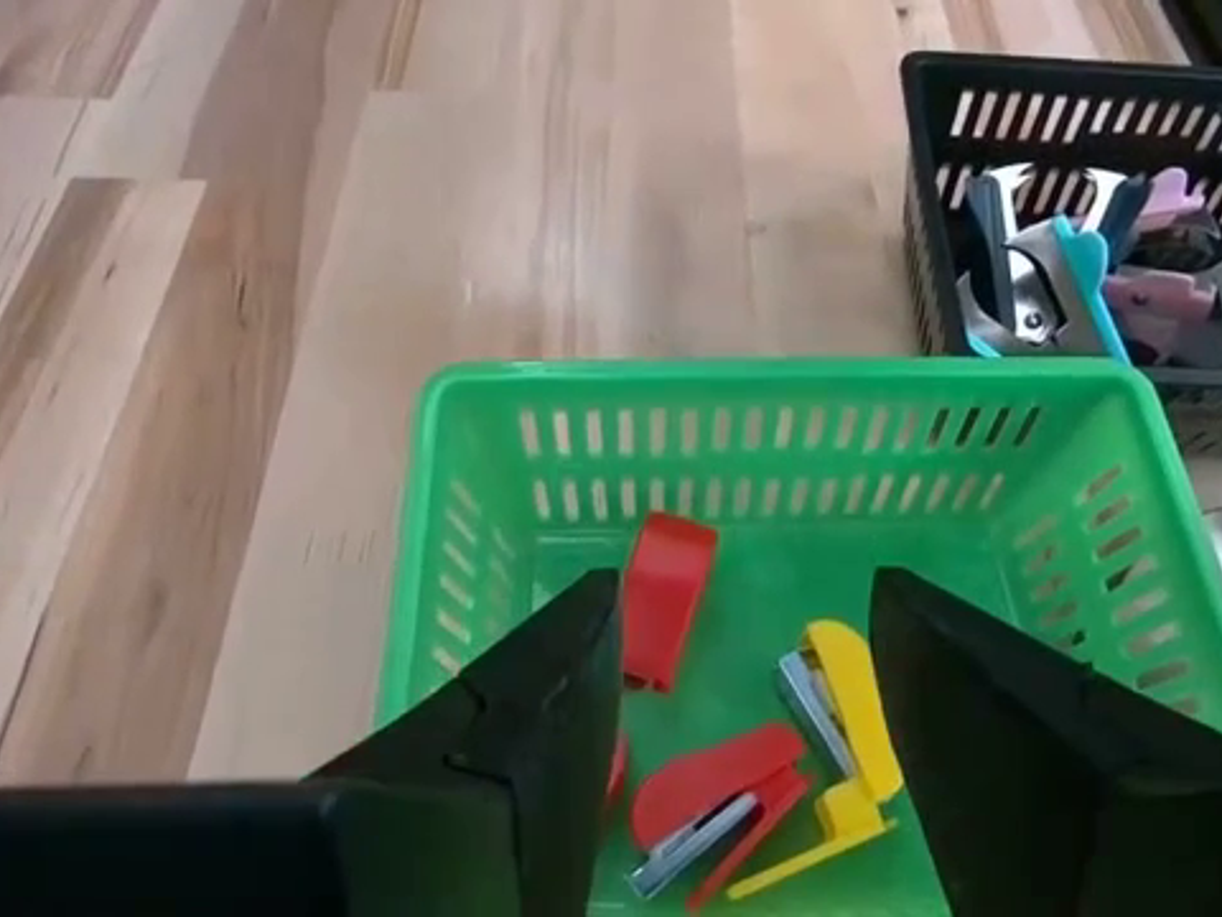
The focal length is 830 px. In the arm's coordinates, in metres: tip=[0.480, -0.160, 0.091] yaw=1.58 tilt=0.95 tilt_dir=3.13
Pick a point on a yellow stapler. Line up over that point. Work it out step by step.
Yellow stapler: pixel (849, 739)
Spot straight below the gripper: (721, 748)
Offset right in the picture ≈ 0.027 m
Offset up in the picture ≈ 0.002 m
Picture right, in the arm's axes = (cos(yaw), sin(yaw)) = (cos(1.58), sin(1.58)) = (-0.009, 1.000)
Picture up, in the arm's axes = (-sin(yaw), cos(yaw)) = (-1.000, -0.009)
Move = offset right × picture right + offset up × picture up = 0.027 × (-0.009, 1.000) + 0.002 × (-1.000, -0.009) = (-0.002, 0.027) m
Goal = tip + move = (0.480, -0.160) + (-0.002, 0.027) = (0.478, -0.133) m
Length of the move = √((-0.002)² + 0.027²) = 0.027 m
Already lined up (within 0.02 m)? 0.027 ≥ 0.02, so no
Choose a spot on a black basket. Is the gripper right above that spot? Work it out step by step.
Black basket: pixel (1174, 230)
Spot straight below the gripper: (721, 748)
Offset right in the picture ≈ 0.141 m
Offset up in the picture ≈ 0.154 m
Picture right, in the arm's axes = (cos(yaw), sin(yaw)) = (cos(1.58), sin(1.58)) = (-0.009, 1.000)
Picture up, in the arm's axes = (-sin(yaw), cos(yaw)) = (-1.000, -0.009)
Move = offset right × picture right + offset up × picture up = 0.141 × (-0.009, 1.000) + 0.154 × (-1.000, -0.009) = (-0.155, 0.140) m
Goal = tip + move = (0.480, -0.160) + (-0.155, 0.140) = (0.325, -0.020) m
Length of the move = √((-0.155)² + 0.140²) = 0.209 m
Lined up (within 0.02 m)? 0.209 ≥ 0.02, so no
